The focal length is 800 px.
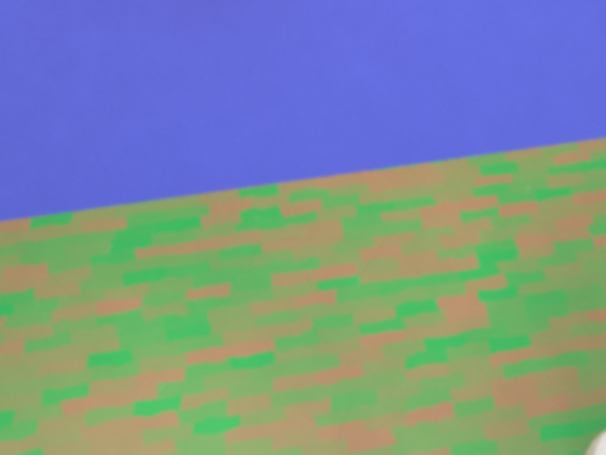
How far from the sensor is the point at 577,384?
2.266 feet

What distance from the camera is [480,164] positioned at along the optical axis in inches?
30.71

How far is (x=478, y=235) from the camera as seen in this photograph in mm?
749

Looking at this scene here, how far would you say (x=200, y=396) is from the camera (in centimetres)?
69.0

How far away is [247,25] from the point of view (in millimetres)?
1981
